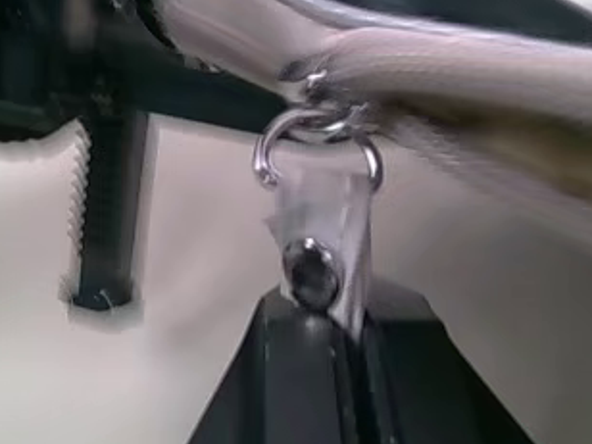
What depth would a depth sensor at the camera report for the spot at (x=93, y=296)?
123 mm
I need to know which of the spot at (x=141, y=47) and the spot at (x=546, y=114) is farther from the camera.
The spot at (x=141, y=47)
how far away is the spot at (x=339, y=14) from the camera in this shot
88 mm
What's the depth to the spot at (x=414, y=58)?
73 mm
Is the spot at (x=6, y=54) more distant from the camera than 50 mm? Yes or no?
Yes
